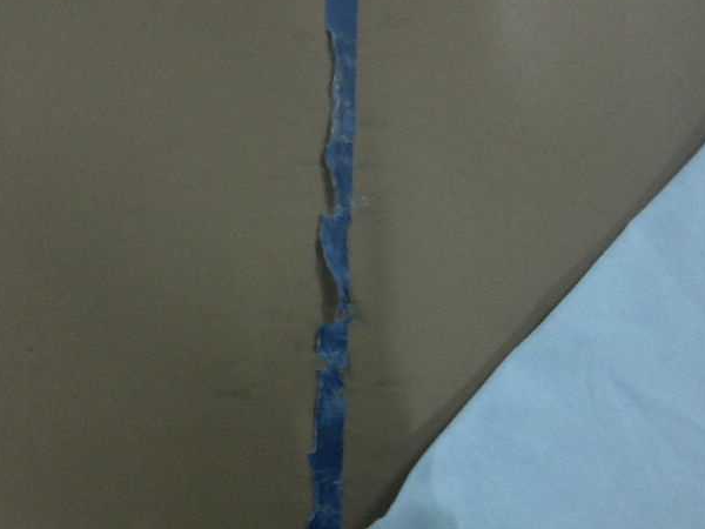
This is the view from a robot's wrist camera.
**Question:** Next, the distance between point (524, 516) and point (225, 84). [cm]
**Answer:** about 15.5 centimetres

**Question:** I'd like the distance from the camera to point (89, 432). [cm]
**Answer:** about 14.5 centimetres

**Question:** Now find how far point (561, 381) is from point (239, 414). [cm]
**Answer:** about 9.7 centimetres

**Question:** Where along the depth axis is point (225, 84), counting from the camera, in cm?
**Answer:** about 16.2 centimetres

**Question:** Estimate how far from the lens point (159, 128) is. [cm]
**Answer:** about 15.7 centimetres

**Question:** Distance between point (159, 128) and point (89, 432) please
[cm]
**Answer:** about 8.6 centimetres

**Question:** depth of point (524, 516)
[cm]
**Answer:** about 16.0 centimetres

